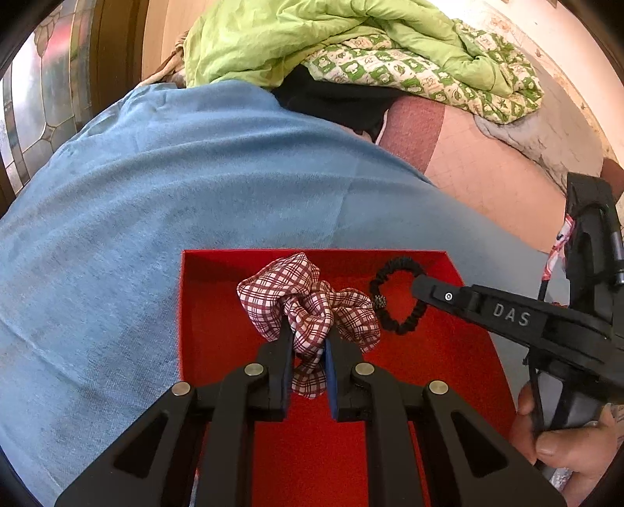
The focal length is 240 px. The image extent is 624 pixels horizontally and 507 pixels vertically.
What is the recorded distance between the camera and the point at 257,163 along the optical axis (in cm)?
25.9

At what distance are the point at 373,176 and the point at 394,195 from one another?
42 mm

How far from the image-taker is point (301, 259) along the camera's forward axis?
5.03 inches

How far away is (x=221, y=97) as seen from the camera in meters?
0.325

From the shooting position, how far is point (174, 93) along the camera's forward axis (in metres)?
0.302

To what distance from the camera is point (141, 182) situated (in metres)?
0.188

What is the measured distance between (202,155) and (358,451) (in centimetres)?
31.3

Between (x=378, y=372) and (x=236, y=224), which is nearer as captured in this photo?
(x=378, y=372)

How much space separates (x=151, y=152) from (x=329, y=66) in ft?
1.200

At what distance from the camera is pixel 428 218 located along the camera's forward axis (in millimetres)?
318

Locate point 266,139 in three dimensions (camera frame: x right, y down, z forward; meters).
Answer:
(-0.058, -0.159, 0.281)

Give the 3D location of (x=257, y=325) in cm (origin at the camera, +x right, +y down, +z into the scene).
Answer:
(-2.7, 3.3, 11.7)

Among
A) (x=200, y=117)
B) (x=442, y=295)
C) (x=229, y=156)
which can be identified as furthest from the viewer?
(x=200, y=117)

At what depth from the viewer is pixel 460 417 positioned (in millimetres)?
49

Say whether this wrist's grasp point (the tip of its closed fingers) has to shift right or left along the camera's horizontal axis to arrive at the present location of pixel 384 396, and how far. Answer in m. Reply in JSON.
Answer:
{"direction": "right", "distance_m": 0.023}

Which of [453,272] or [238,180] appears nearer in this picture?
[453,272]

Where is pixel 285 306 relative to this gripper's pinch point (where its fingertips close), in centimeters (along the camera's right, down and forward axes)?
(-1.1, -1.3, -1.9)

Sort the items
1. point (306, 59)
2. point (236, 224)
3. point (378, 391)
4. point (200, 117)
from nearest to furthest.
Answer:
1. point (378, 391)
2. point (236, 224)
3. point (200, 117)
4. point (306, 59)

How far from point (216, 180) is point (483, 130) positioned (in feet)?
1.721

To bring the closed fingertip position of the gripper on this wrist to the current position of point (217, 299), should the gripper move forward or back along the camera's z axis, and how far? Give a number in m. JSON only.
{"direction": "forward", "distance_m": 0.022}

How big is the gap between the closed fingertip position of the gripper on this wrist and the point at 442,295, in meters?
0.091

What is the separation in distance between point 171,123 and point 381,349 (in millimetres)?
375

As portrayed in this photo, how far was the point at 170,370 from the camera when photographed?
11.9cm

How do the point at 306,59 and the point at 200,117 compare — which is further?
the point at 306,59

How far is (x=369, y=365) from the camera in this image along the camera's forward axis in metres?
0.079

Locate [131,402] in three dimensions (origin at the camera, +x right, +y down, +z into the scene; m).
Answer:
(-0.108, 0.085, 0.095)

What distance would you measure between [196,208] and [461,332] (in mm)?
271
